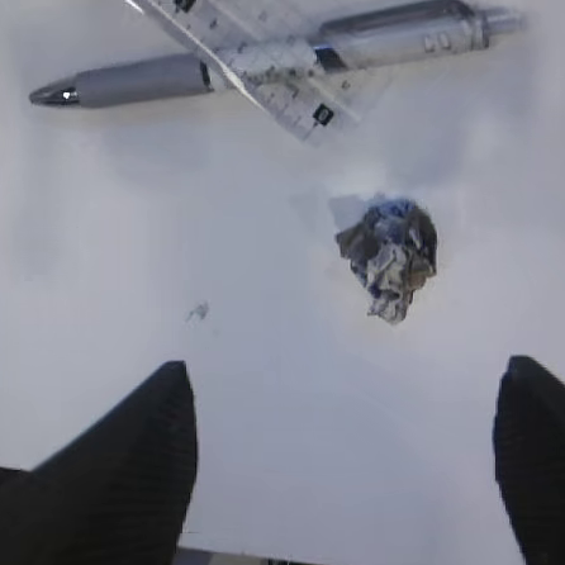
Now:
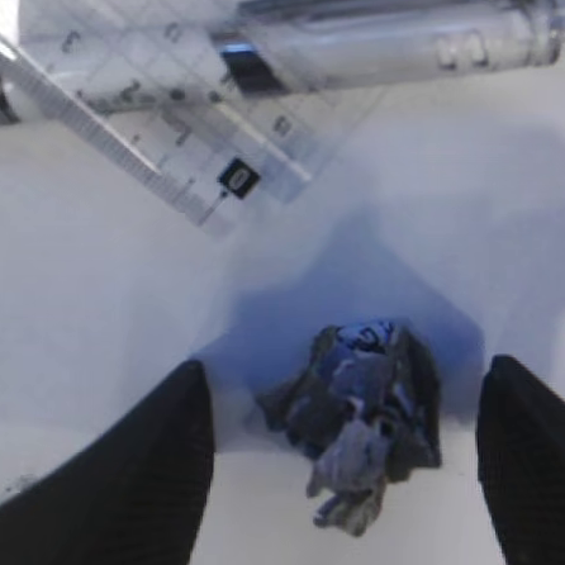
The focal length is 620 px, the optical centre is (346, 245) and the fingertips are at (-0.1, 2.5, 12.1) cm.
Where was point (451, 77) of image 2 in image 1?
[433, 57]
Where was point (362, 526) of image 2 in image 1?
[394, 316]
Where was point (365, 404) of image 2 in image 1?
[393, 240]
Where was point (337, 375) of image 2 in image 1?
[378, 226]
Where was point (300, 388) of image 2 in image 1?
[358, 231]
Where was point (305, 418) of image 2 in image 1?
[361, 247]
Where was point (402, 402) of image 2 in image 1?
[414, 240]
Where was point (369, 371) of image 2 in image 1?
[396, 227]
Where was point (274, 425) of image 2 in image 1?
[344, 252]
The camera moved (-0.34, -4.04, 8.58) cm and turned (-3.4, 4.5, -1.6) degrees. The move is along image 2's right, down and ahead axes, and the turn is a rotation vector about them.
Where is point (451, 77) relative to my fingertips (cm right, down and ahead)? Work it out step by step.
Same point in image 1: (433, 57)
Lens distortion: small
Without the rotation = (433, 57) rotated by (3.4, -4.5, 1.6) degrees = (391, 20)
Disparity in x = 391 - 451 = -60 px
Pixels from centre = 391 - 346 = 45 px
Depth = (focal length * move right - pixels from centre * move ahead) / disparity = (620 * (-0.34) - 45 * 8.58) / (-60) = (-210.8 - 386.1) / (-60) = -596.9 / (-60) = 9.9 cm
Right of the camera = (x - centre x) * depth / focal length = (451 - 346) * 9.9 / 620 = 1.7 cm
Down from the camera = (y - centre y) * depth / focal length = (77 - 245) * 9.9 / 620 = -2.7 cm
From the fingertips = (right, down, depth) - fingertips = (1.7, -2.7, 9.9) - (-0.1, 2.5, 12.1) = (1.8, -5.2, -2.2) cm
Between the fingers? no
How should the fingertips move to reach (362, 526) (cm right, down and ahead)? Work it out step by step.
Same point in image 1: (394, 316)
Lens distortion: small
Without the rotation = (394, 316) rotated by (3.4, -4.5, 1.6) degrees = (344, 279)
Disparity in y = 279 - 526 = -247 px
Pixels from centre = 279 - 245 = 34 px
Depth = (focal length * move down - pixels from centre * move ahead) / disparity = (620 * (-4.04) - 34 * 8.58) / (-247) = (-2504.8 - 291.72) / (-247) = -2796.52 / (-247) = 11.3 cm
Right of the camera = (x - centre x) * depth / focal length = (362 - 346) * 11.3 / 620 = 0.3 cm
Down from the camera = (y - centre y) * depth / focal length = (526 - 245) * 11.3 / 620 = 5.1 cm
From the fingertips = (right, down, depth) - fingertips = (0.3, 5.1, 11.3) - (-0.1, 2.5, 12.1) = (0.4, 2.6, -0.8) cm
Between the fingers? no
